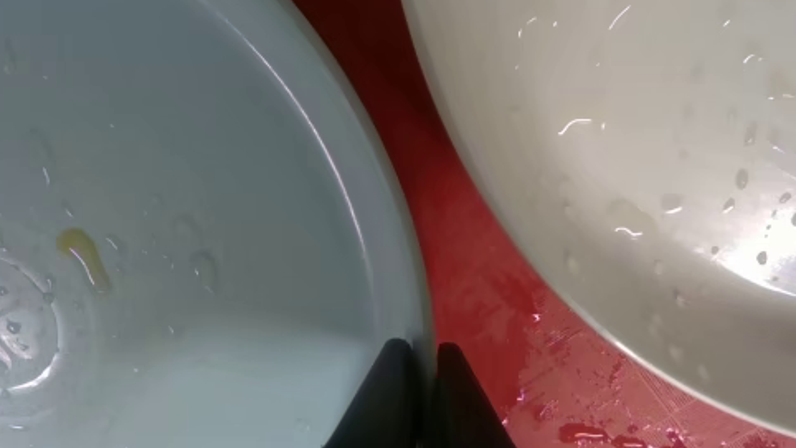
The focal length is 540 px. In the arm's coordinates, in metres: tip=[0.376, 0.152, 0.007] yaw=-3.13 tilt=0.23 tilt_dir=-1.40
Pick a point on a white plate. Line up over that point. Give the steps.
White plate: at (684, 35)
Going straight down, the gripper lands at: (422, 340)
Error right in the image ≈ 0.043 m
Error up in the image ≈ 0.059 m
Image right, in the arm's axes = (cos(yaw), sin(yaw)) = (cos(-3.13), sin(-3.13)) = (-1.000, -0.012)
Image up, in the arm's axes = (-sin(yaw), cos(yaw)) = (0.012, -1.000)
Move = error right × image right + error up × image up = 0.043 × (-1.000, -0.012) + 0.059 × (0.012, -1.000) = (-0.042, -0.060) m
Goal = tip + move = (0.376, 0.152) + (-0.042, -0.060) = (0.334, 0.092) m
Length of the move = √((-0.042)² + (-0.060)²) = 0.073 m
Lined up before the move (within 0.02 m)? 0.073 ≥ 0.02, so no
